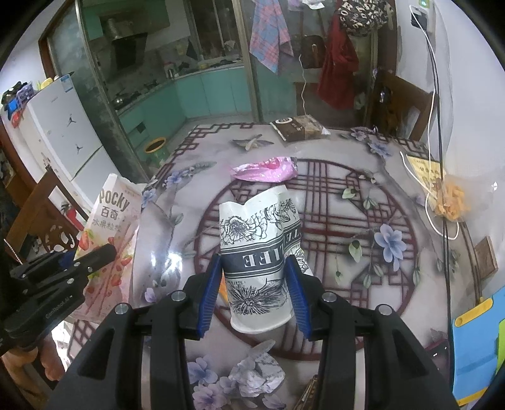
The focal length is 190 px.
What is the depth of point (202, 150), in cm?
56.4
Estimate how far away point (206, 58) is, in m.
2.253
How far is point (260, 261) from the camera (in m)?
0.105
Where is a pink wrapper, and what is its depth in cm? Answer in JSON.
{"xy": [265, 170], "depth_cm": 42.3}
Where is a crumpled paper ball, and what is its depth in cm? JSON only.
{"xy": [257, 377], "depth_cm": 16.6}
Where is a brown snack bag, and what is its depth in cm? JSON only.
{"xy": [300, 127], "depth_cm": 51.1}
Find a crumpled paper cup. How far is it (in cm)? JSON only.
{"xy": [258, 249], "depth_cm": 10.6}
